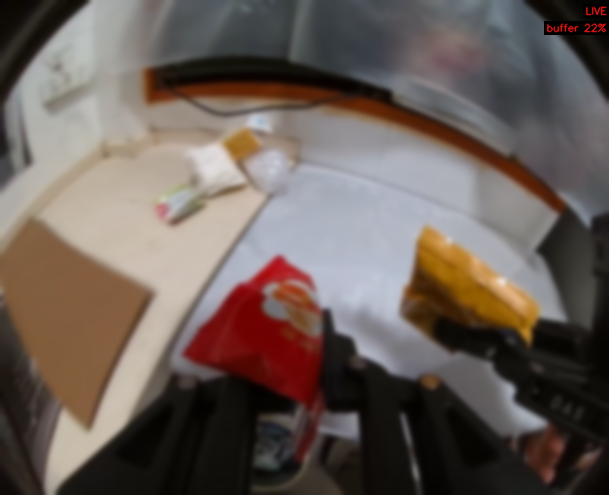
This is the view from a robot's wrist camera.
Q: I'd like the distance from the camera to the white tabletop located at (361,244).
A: The camera sees the white tabletop located at (361,244) at a depth of 29.1 cm.
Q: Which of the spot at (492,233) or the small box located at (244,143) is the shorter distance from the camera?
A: Of the spot at (492,233) and the small box located at (244,143), nearest the camera position is the small box located at (244,143).
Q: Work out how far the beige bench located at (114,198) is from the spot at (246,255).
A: The estimated distance from the spot at (246,255) to the beige bench located at (114,198) is 29.7 cm.
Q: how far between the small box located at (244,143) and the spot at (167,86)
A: Measured point to point, the small box located at (244,143) and the spot at (167,86) are 32.3 cm apart.
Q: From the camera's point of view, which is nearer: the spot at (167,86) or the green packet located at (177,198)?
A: In the comparison between the spot at (167,86) and the green packet located at (177,198), the closer to the camera is the green packet located at (177,198).
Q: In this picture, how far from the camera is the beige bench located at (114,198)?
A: In camera coordinates, the beige bench located at (114,198) has a depth of 30.9 cm.
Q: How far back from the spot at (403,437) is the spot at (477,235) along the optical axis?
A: Subtracting the depth of the spot at (403,437) from that of the spot at (477,235) gives 30.3 cm.
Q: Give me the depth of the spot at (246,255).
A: The distance between the lens and the spot at (246,255) is 25.8 cm.
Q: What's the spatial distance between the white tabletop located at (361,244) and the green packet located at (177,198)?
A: Straight-line distance, the white tabletop located at (361,244) to the green packet located at (177,198): 25.2 cm.
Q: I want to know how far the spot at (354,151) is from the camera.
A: Looking through the camera, the spot at (354,151) is about 38.3 cm away.
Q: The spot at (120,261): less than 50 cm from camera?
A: Yes.
